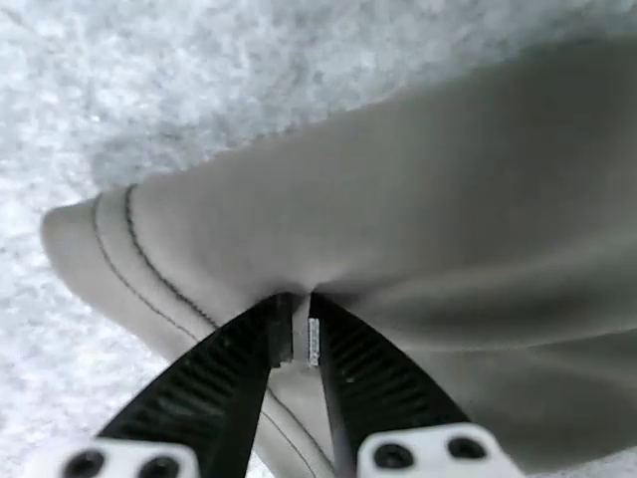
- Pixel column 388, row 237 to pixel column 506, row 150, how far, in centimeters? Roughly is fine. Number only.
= 3
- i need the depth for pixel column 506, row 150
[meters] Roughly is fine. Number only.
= 0.10
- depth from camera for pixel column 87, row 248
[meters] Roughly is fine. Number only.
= 0.11
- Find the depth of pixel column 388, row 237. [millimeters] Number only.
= 115
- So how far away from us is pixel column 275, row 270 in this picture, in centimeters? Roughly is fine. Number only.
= 12
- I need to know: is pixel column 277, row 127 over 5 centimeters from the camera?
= yes
